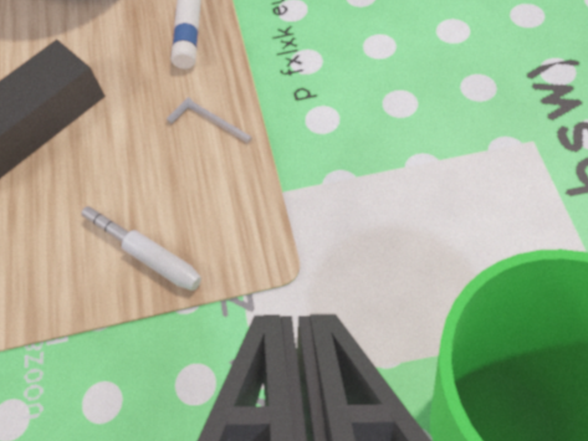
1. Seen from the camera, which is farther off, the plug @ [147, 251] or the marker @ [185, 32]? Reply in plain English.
The marker is more distant.
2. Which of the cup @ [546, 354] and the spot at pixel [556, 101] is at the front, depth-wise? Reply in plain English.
The cup @ [546, 354], it seems.
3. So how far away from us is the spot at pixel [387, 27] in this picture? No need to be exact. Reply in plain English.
Depth: 0.34 m.
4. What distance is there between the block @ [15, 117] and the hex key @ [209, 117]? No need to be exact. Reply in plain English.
Straight line: 0.10 m.
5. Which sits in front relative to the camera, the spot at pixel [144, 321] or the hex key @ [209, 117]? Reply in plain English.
Going with the spot at pixel [144, 321].
